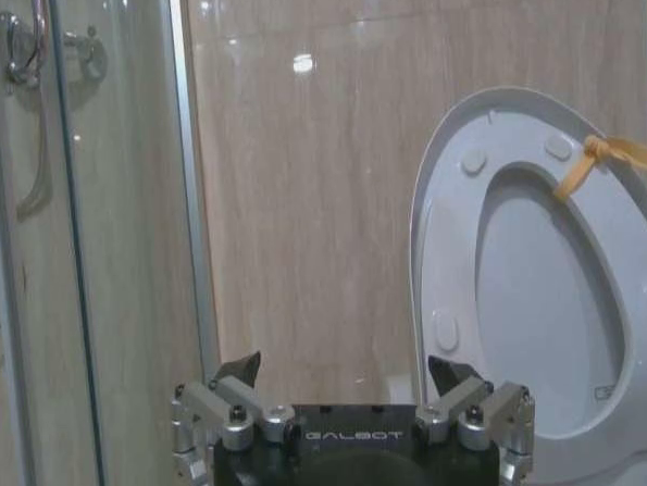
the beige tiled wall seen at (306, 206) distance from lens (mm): 843
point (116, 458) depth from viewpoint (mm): 524
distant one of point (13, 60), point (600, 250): point (600, 250)
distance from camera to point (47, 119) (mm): 449
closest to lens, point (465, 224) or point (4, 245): point (4, 245)
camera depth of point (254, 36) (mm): 850
